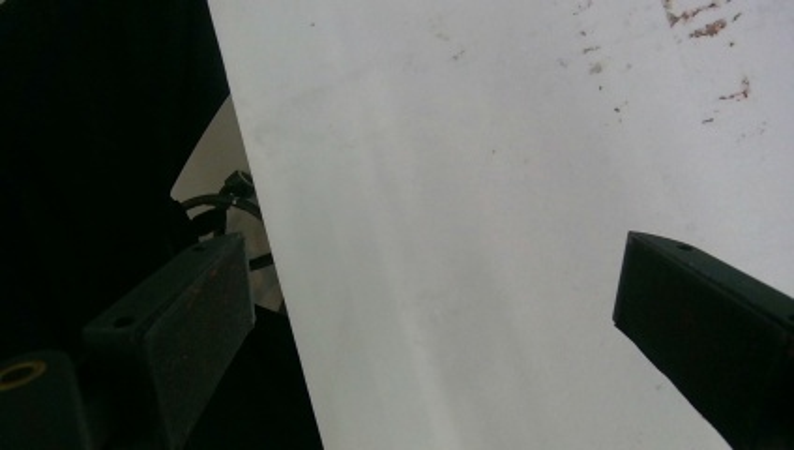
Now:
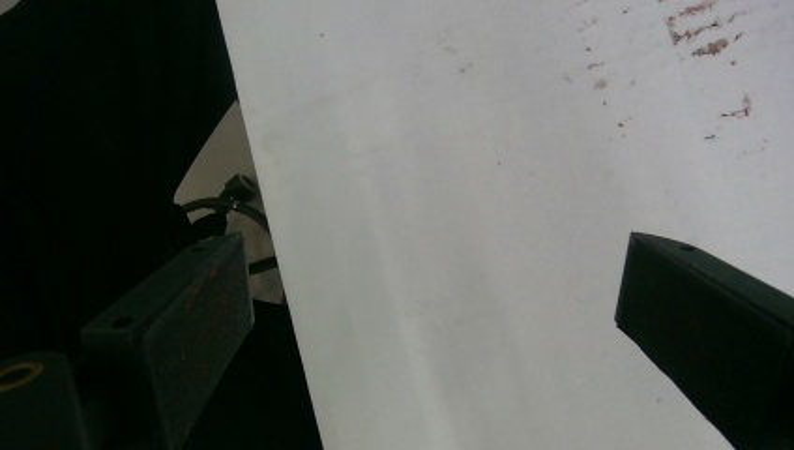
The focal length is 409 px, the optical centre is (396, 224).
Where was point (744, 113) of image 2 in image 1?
[743, 95]
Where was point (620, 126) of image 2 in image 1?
[617, 111]
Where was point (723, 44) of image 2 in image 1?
[721, 25]
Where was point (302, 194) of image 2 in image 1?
[296, 186]
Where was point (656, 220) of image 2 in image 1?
[654, 206]
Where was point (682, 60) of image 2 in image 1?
[679, 43]
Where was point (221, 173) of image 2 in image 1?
[221, 169]
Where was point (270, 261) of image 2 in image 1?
[268, 257]
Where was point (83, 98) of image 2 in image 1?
[76, 95]
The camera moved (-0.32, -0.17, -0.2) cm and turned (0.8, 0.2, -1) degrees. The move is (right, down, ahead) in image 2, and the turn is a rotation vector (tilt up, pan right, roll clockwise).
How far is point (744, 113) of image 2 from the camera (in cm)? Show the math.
Same point in image 1: (743, 95)
Lens distortion: small
Without the rotation = (743, 95) rotated by (-0.8, -0.2, 1) degrees = (741, 108)
Disparity in y = 108 - 113 = -5 px, too small to triangulate
Depth: about 19.3 cm
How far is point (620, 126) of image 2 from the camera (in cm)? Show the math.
Same point in image 1: (617, 111)
Lens distortion: small
Without the rotation = (617, 111) rotated by (-0.8, -0.2, 1) degrees = (616, 121)
Disparity in y = 121 - 126 = -5 px, too small to triangulate
Depth: about 20.0 cm
